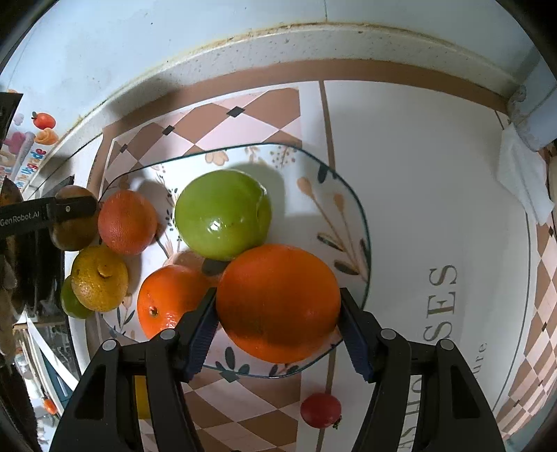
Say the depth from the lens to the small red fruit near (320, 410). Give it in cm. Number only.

11.3

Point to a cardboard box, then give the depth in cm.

no cardboard box visible

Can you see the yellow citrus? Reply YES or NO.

YES

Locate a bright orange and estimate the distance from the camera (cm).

(167, 299), 10.9 centimetres

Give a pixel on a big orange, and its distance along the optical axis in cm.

(279, 299), 8.1 centimetres

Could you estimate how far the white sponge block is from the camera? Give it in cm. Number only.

not visible

